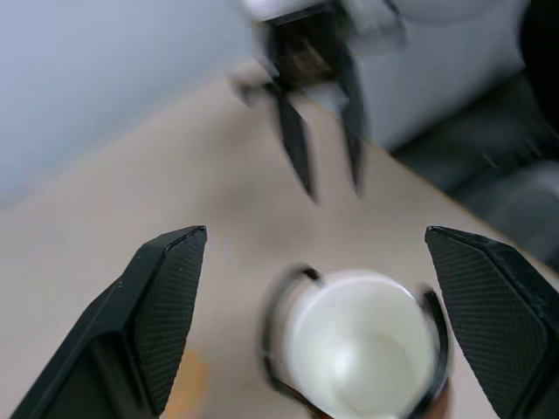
Which is the far one, the spot at [292, 29] or the spot at [340, 356]? The spot at [340, 356].
Estimate the distance between the camera and the spot at [508, 388]. 6.7 cm.
the depth at the spot at [181, 252]? 8.3 cm.
Depth to the spot at [482, 264], please. 7.5 cm.
Compare the depth of the spot at [478, 353] and the spot at [300, 343]; which is closer to the camera? The spot at [478, 353].
Compute the norm of the vector from the spot at [340, 356] to the spot at [292, 29]. 20.7 cm.
